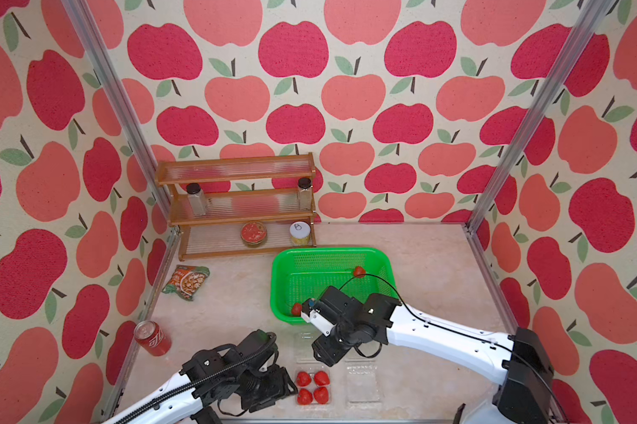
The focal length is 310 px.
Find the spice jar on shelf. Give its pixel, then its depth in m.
(305, 189), 1.002 m
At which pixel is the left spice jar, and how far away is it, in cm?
(194, 191), 98.6 cm
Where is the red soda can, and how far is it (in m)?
(149, 334), 0.819 m
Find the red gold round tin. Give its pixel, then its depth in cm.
(253, 234), 113.8 cm
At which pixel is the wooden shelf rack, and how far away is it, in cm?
(220, 207), 116.8 cm
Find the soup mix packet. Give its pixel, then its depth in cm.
(186, 281), 104.0 cm
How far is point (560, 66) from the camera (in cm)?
80.5
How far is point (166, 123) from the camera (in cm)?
95.0
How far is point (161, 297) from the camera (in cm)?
102.0
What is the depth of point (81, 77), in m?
0.755
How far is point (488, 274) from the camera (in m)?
1.124
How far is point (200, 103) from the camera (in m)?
0.914
